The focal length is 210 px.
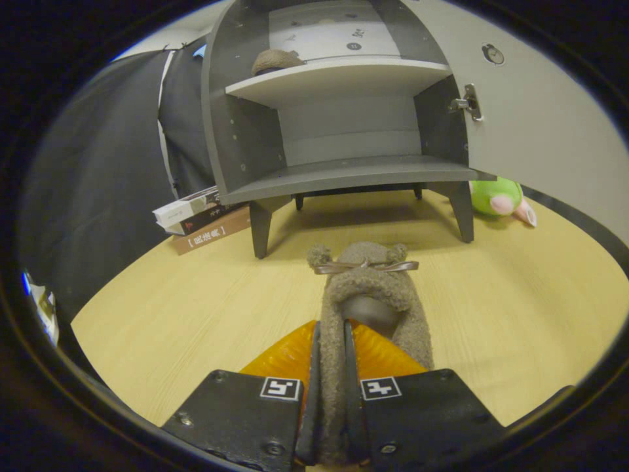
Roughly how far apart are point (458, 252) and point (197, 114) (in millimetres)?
1025

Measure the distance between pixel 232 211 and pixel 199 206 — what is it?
0.10 metres

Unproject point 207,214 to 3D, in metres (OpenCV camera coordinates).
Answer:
(-0.261, -0.059, 0.463)

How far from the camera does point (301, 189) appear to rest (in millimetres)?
261

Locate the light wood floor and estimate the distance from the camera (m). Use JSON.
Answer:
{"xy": [168, 308], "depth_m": 0.237}

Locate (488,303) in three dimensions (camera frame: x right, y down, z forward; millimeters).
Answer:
(179, 81, 151)

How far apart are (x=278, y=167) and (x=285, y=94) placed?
0.20m

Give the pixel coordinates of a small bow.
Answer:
[366,266]

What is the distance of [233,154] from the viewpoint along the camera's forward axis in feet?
0.95

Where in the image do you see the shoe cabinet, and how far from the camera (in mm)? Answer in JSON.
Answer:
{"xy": [337, 98], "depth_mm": 399}

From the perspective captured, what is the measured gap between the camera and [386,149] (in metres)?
0.46

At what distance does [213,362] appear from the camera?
0.491 ft

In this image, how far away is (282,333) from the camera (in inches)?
7.22

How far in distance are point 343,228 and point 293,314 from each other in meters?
0.23

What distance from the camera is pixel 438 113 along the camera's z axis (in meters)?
0.28

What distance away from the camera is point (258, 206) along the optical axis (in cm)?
31.7

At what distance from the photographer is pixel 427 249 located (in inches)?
10.81

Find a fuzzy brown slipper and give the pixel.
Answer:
(371, 292)

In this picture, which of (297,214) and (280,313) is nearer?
(280,313)

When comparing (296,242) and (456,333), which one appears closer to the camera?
(456,333)
